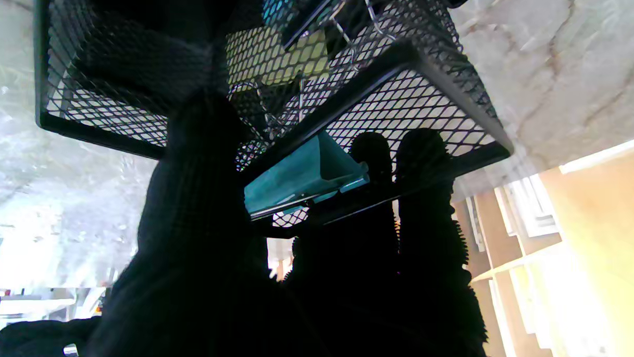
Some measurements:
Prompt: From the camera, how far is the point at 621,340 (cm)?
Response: About 24.8 cm.

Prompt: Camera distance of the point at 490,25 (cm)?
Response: About 15.5 cm.

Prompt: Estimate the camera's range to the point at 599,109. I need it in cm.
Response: About 23.6 cm.

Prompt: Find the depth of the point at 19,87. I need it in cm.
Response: About 16.2 cm.

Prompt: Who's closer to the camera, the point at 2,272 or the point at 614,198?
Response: The point at 614,198.

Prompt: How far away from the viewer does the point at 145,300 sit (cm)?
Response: About 5.4 cm.

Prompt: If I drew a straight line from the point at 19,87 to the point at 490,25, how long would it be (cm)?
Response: About 27.1 cm.

